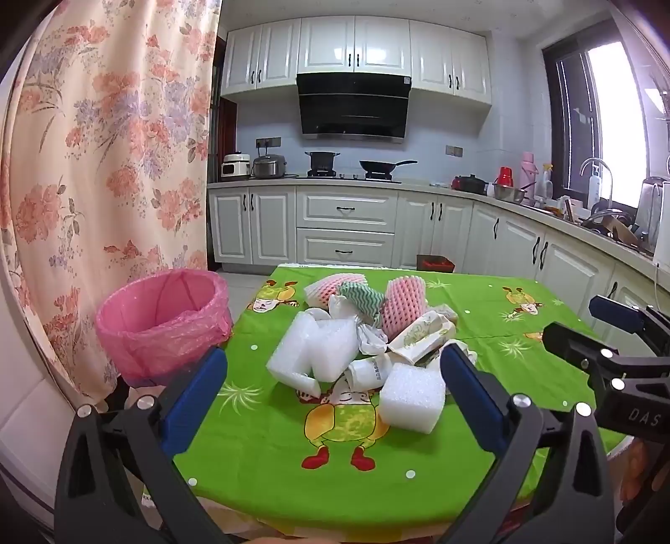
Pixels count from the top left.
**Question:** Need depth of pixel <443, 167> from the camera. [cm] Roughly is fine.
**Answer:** 209cm

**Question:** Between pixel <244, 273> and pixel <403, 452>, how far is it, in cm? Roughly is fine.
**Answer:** 213cm

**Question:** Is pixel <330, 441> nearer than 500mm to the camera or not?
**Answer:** yep

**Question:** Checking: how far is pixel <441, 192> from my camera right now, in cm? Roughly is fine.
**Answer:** 168cm

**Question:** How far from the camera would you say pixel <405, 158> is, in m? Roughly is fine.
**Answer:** 2.11m

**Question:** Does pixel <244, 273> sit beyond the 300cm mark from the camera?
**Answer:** nope

